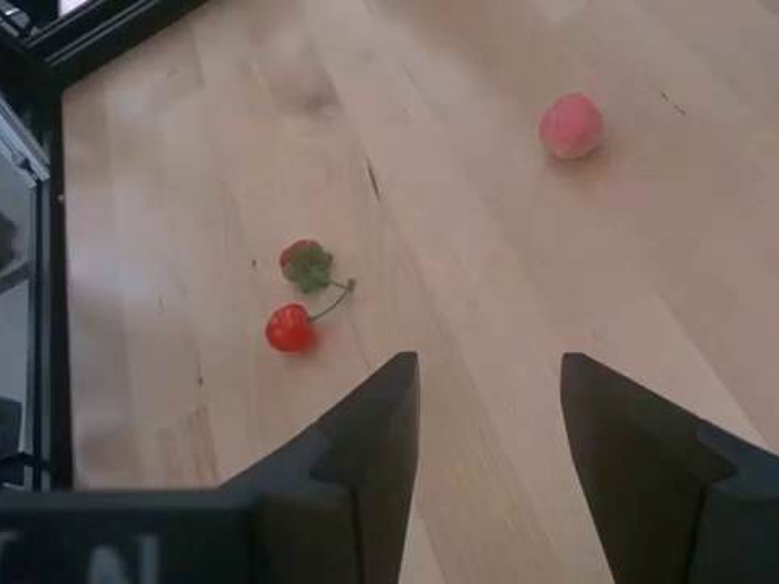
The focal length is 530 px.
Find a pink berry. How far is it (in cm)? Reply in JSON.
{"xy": [573, 120], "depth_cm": 26.5}
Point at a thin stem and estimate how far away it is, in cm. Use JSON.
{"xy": [346, 286], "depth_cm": 29.7}
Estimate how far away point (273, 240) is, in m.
0.33
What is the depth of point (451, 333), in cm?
26.5
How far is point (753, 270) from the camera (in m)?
0.23
